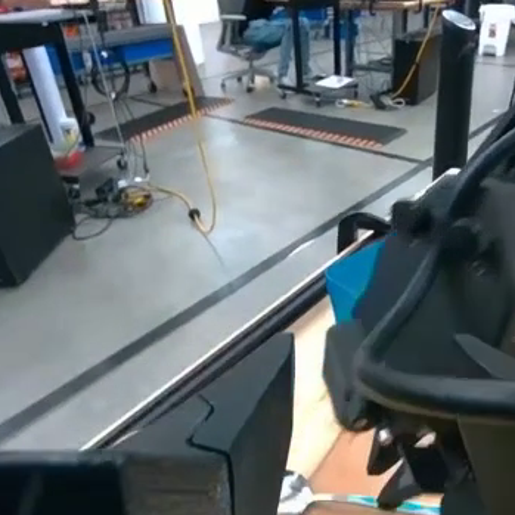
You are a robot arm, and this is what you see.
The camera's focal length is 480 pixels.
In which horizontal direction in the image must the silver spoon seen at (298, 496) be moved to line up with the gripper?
right
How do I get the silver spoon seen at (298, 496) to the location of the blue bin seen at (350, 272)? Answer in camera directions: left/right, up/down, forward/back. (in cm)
right 4.5 cm / up 16.6 cm / forward 16.3 cm
